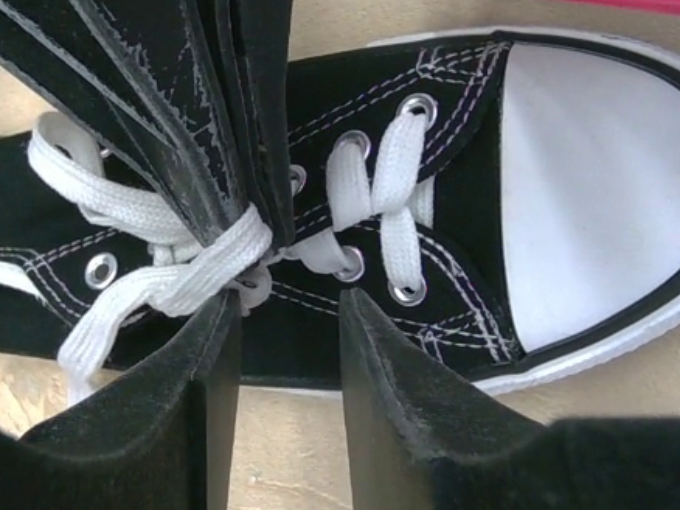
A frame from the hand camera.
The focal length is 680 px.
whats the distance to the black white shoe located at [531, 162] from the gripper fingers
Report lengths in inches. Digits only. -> 2.4
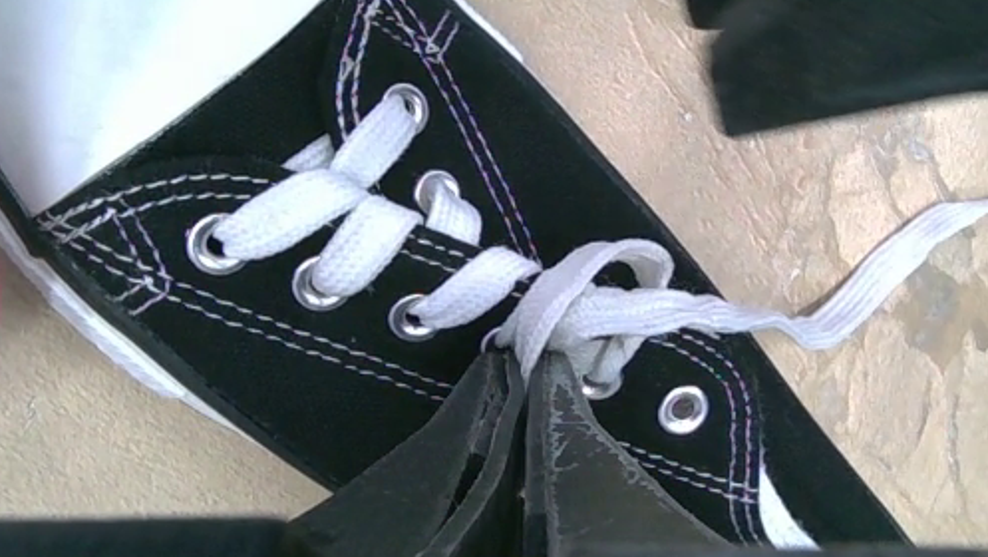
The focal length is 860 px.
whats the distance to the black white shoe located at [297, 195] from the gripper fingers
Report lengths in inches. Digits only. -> 1.9
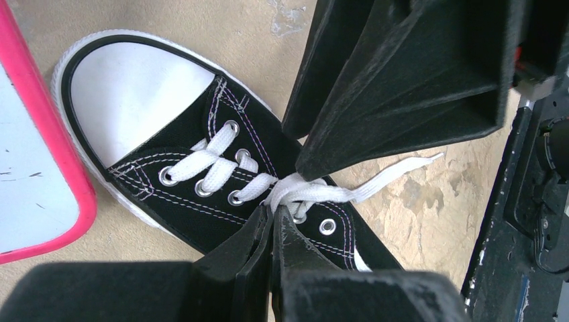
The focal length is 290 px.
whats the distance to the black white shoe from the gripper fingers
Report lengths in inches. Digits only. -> 2.1
